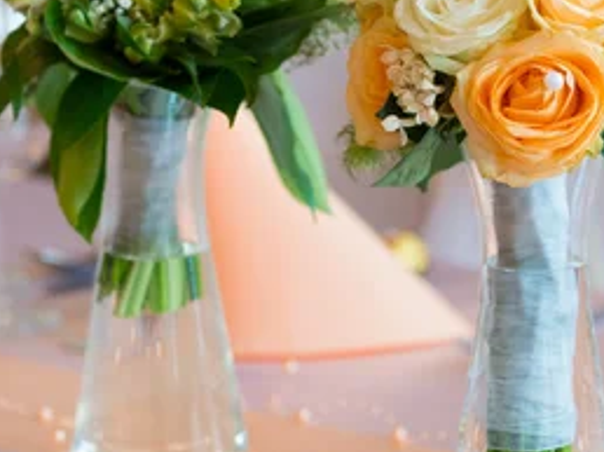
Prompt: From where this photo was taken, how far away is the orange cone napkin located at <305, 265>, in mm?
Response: Roughly 1995 mm.

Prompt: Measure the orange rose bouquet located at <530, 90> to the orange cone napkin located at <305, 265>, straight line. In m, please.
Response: It comes to 0.651 m.

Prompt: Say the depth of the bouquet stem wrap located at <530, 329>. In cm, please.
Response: Around 147.1 cm.

